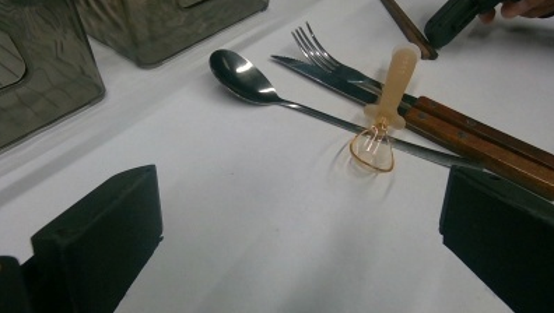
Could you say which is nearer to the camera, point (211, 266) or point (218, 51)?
point (211, 266)

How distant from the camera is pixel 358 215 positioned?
0.159m

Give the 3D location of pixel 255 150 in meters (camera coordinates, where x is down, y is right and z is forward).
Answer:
(-0.004, -0.013, 0.179)

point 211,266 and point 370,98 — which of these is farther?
point 370,98

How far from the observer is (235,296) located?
0.126 m

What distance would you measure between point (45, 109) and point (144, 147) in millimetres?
56

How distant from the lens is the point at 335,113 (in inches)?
8.16

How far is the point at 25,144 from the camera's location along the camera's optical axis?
0.161 meters

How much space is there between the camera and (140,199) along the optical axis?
7.4 centimetres

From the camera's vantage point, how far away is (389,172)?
180 mm

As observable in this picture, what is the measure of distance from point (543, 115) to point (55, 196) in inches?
12.98

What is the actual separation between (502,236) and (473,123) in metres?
0.160

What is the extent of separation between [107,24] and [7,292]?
0.210m

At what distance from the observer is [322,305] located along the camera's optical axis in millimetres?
129

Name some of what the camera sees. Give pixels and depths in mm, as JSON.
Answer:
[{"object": "wood-handled fork", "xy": [318, 48], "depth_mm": 250}, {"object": "small beige-handled utensil", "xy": [392, 78], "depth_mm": 211}, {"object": "steel spoon", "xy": [246, 76], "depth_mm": 199}]

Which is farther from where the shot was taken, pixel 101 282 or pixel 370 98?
pixel 370 98

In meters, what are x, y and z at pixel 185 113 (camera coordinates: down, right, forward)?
(-0.027, -0.058, 0.191)

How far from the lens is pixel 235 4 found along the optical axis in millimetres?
252
